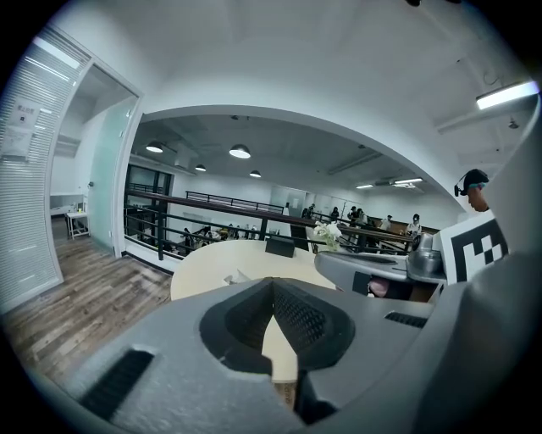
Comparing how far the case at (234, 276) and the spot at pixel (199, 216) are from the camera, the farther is the spot at pixel (199, 216).
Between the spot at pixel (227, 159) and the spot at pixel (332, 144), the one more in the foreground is the spot at pixel (332, 144).
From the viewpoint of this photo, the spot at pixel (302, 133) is 11 ft away.
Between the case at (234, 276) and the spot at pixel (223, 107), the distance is 5 ft.
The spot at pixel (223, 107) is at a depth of 4 ft.
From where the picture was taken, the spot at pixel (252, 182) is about 18 ft away.
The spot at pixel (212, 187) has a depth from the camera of 18 ft.
